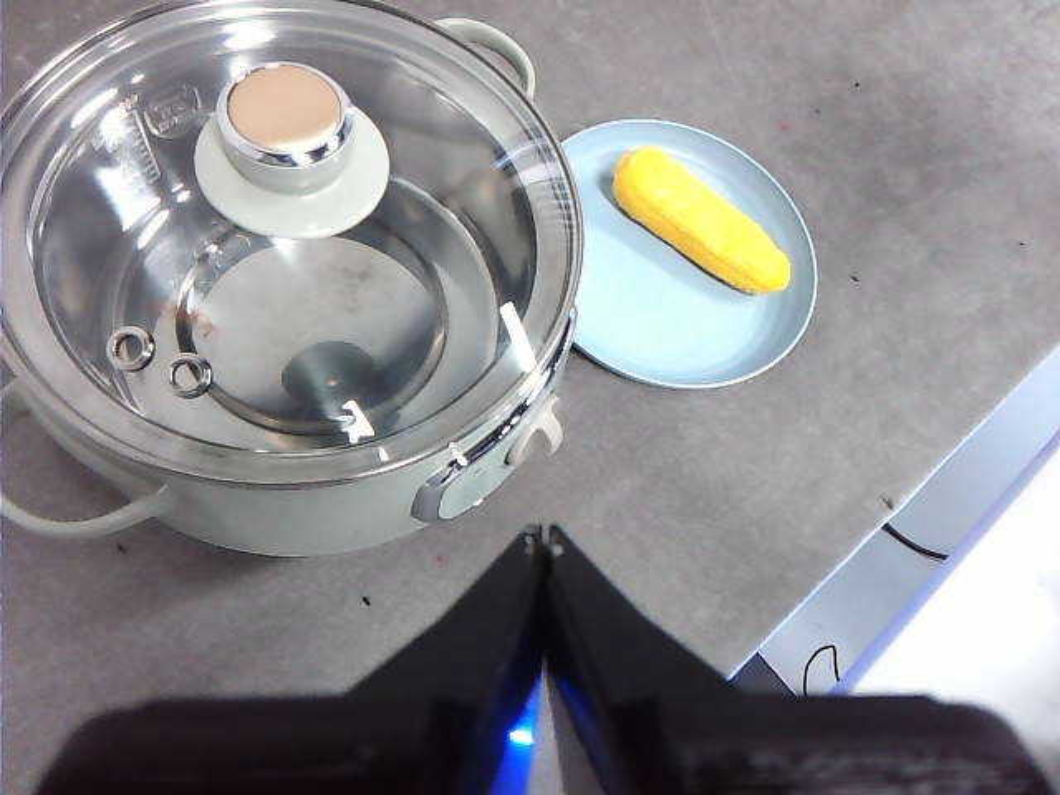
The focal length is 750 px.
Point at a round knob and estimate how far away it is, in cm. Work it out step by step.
Location: (285, 116)
Edge pixels: (219, 127), (353, 127)
Size in pixels = 353 − 219 = 134 px
Physical size ≈ 4.6 cm
Depth = focal length × physical size ÷ size in pixels = 750 × 4.6 ÷ 134 = 25.7 cm
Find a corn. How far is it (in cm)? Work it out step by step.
Location: (660, 194)
Edge pixels: (618, 162), (785, 287)
Size in pixels = √((785 − 618)² + (287 − 162)²) = 209 px
Physical size ≈ 13.4 cm
Depth = focal length × physical size ÷ size in pixels = 750 × 13.4 ÷ 209 = 48.1 cm
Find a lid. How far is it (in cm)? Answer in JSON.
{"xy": [262, 338], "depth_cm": 38.0}
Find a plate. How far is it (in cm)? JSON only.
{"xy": [660, 322], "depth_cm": 47.9}
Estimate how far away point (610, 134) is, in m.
0.518
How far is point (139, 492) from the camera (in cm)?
28.8
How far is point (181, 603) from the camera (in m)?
0.379
